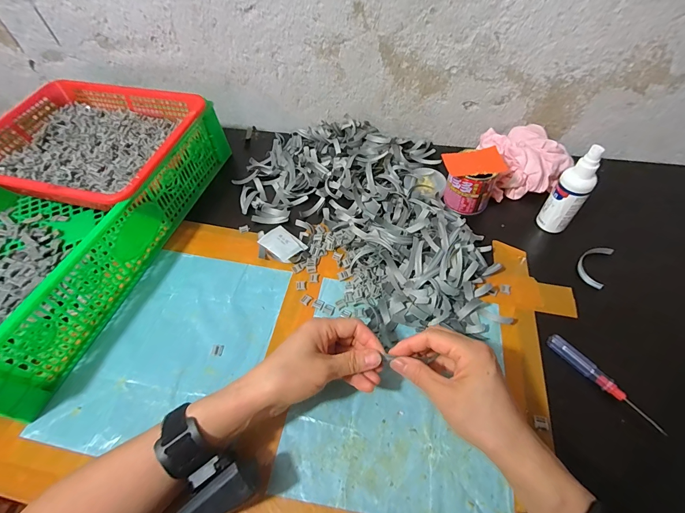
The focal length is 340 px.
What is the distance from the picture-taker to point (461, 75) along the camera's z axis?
0.51 m

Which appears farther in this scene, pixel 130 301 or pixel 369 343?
pixel 130 301

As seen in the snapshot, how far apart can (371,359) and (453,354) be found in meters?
0.08

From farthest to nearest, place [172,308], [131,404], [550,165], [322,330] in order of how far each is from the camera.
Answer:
[550,165] > [172,308] > [131,404] > [322,330]

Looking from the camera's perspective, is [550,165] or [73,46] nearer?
[550,165]

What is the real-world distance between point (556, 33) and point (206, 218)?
0.56m

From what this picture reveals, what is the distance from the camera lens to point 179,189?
52.2cm

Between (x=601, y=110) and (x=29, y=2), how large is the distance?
3.073 feet

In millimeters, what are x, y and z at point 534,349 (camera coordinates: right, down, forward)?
(217, 105, 381)

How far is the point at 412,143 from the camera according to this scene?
613 millimetres

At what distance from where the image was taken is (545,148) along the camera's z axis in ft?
1.66

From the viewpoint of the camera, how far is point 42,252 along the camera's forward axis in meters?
0.48

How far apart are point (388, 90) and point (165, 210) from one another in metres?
0.40

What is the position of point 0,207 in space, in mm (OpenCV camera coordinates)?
(-519, -75, 526)

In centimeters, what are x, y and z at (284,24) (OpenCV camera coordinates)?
(-8.7, -35.1, 51.1)

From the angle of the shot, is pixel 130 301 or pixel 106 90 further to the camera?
pixel 106 90

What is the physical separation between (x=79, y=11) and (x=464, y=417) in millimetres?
805

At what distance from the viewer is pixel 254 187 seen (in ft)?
1.86

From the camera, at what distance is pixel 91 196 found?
41.2 centimetres

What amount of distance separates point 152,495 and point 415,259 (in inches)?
13.62

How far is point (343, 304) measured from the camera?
427 millimetres

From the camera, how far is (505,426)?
26.4cm

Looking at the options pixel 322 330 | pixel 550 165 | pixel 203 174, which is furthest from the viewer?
pixel 203 174
